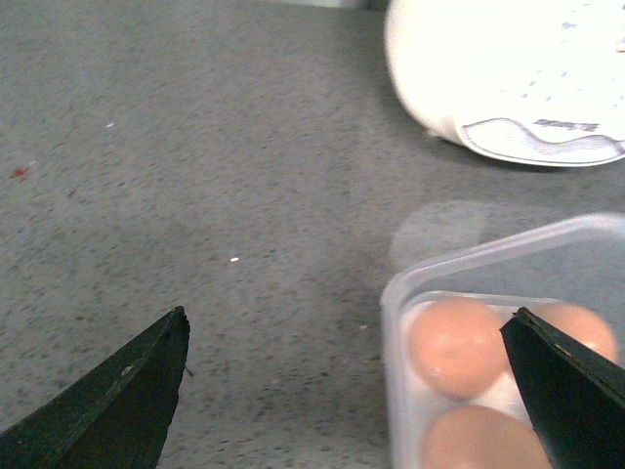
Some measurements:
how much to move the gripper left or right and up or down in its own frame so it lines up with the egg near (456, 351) 5.0 cm to the right / 4.8 cm down.
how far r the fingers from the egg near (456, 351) 7.8 cm.
